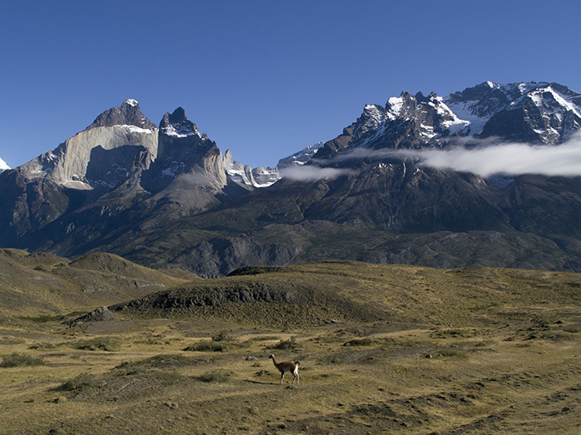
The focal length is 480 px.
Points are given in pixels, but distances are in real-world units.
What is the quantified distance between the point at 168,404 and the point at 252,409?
14.0 feet

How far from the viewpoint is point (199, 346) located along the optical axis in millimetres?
48094

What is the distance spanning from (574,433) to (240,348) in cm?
3243

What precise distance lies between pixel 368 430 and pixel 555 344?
32.2 meters

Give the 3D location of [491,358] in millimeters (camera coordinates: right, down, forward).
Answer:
(16402, 11558, 38853)

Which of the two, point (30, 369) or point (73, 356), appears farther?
point (73, 356)

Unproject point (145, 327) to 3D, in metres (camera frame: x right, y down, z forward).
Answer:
(-21.65, 16.47, 70.95)

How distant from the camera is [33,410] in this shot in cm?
2254

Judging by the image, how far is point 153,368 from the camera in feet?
109

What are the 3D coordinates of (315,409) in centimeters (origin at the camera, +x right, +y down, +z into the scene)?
(130, 989, 2449)

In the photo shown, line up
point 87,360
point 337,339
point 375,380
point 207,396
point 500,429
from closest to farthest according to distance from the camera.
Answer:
point 500,429 < point 207,396 < point 375,380 < point 87,360 < point 337,339

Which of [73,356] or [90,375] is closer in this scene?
[90,375]

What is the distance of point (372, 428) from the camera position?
2221 cm

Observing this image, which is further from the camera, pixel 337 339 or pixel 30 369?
pixel 337 339

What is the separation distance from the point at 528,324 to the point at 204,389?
176ft

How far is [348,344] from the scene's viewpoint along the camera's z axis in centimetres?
4849

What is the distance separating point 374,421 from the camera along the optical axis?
914 inches

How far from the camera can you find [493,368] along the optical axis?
35510mm

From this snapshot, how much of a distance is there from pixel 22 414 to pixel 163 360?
15730mm

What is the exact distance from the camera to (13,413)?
2207 centimetres

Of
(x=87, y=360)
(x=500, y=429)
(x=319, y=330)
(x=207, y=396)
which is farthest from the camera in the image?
(x=319, y=330)

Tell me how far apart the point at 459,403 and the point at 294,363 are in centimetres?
962

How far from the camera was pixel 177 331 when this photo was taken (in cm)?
6707
